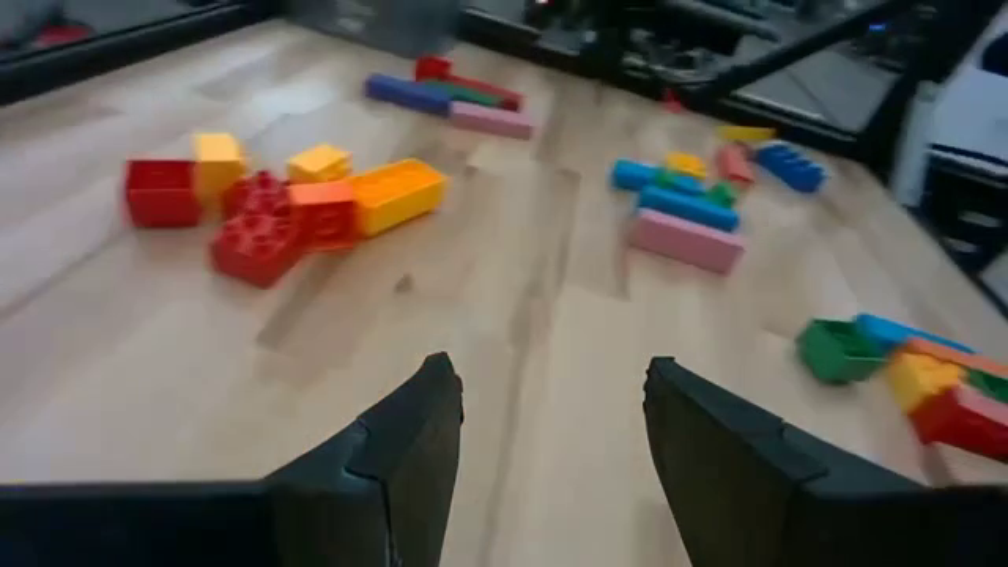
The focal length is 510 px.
grip width for the green block @ (841, 356) (cm) = 4.1
